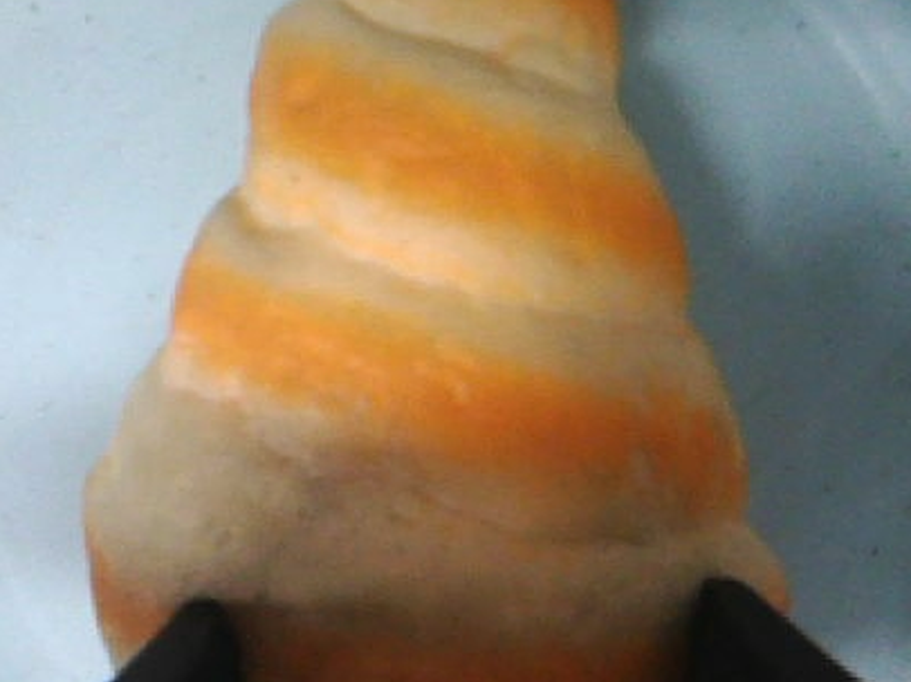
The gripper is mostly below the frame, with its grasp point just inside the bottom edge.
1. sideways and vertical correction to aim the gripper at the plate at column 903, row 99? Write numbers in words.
sixty millimetres right and fifty-three millimetres up
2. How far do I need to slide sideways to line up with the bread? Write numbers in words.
five millimetres left
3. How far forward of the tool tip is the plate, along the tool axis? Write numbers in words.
fifty-seven millimetres
